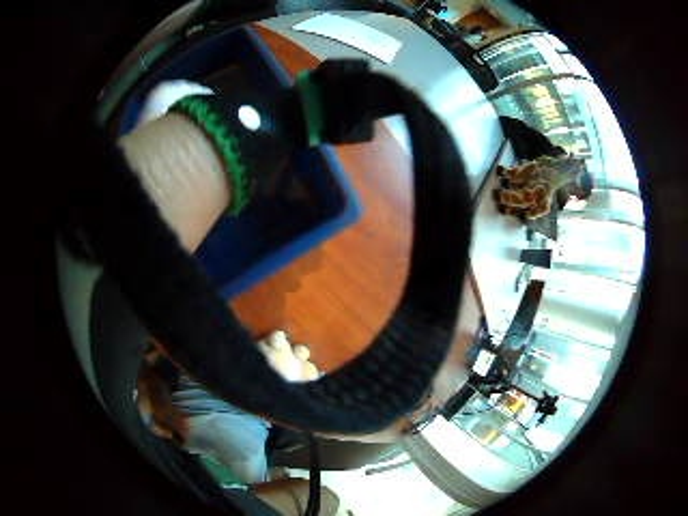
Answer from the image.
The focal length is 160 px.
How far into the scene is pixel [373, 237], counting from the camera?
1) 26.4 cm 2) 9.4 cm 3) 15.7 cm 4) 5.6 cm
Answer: 1)
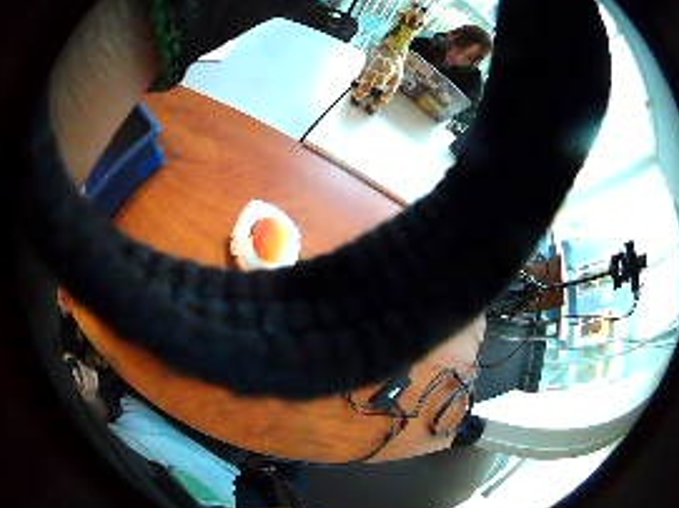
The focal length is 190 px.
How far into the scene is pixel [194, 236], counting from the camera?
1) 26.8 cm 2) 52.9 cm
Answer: 1)
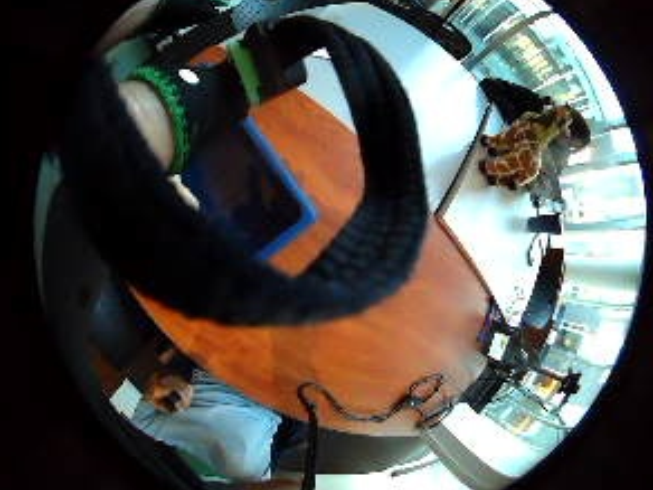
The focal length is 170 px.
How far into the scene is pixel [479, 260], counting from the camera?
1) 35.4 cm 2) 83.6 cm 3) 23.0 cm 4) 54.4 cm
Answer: 1)
